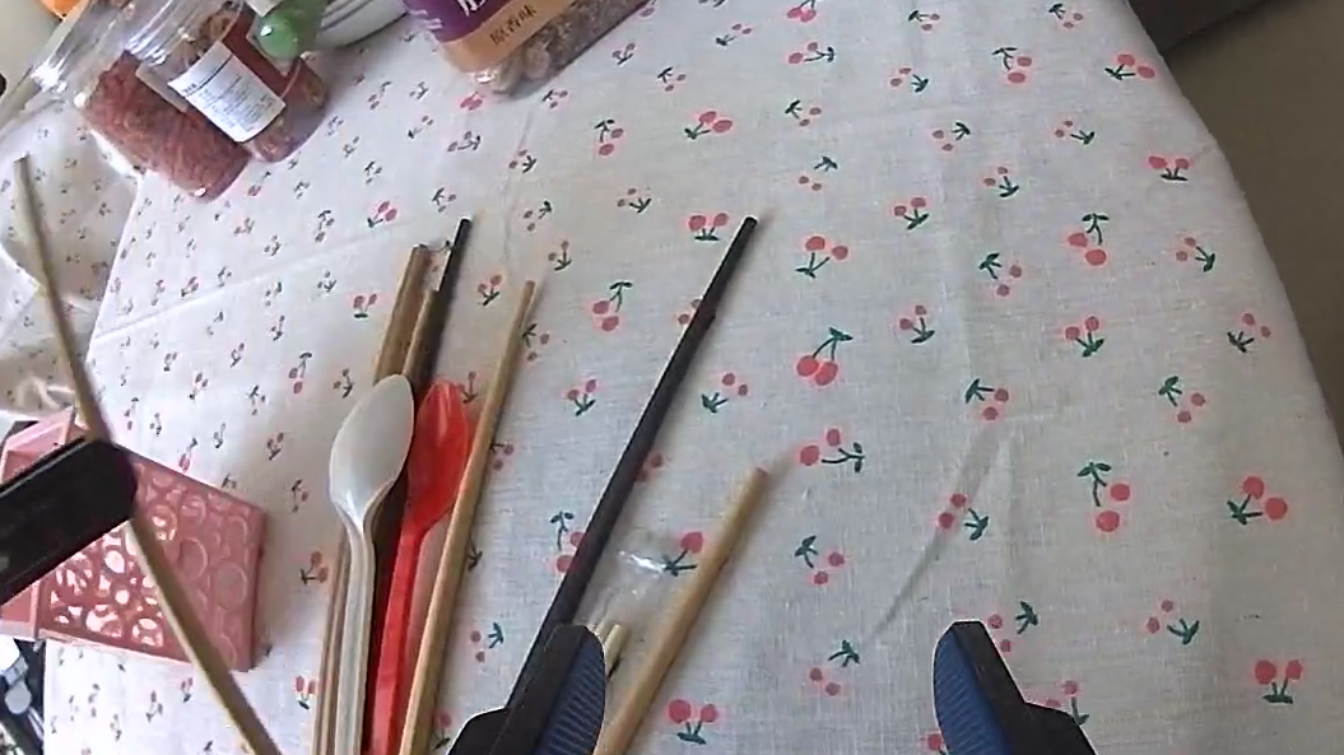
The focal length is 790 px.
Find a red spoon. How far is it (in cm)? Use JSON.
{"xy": [438, 446], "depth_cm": 23.7}
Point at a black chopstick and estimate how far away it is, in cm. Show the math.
Location: (623, 480)
Endpoints: (552, 630), (746, 218)
Size in the image = √((746 − 552)² + (630 − 218)²) = 455 px
Physical size ≈ 13.8 cm
Distance = focal length × physical size / size in the image = 790 × 13.8 / 455 = 24.0 cm
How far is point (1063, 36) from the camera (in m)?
0.23
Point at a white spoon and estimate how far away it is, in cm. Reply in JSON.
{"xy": [368, 451], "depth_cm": 23.3}
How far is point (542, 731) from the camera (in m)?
0.09
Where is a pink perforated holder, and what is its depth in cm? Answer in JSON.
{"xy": [191, 521], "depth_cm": 22.6}
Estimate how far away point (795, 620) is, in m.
0.20
